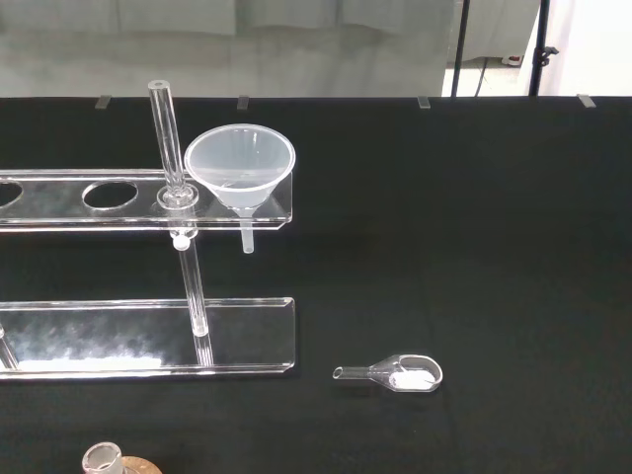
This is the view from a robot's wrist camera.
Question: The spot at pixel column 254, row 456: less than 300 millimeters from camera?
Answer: no

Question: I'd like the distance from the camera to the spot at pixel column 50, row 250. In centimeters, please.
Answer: 73.2 centimeters

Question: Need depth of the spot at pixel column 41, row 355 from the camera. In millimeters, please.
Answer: 612 millimeters

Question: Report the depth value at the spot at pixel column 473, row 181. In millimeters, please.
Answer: 865 millimeters

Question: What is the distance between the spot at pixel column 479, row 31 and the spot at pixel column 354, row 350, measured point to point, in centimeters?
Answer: 218.3 centimeters

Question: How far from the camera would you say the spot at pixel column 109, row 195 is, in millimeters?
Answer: 531 millimeters

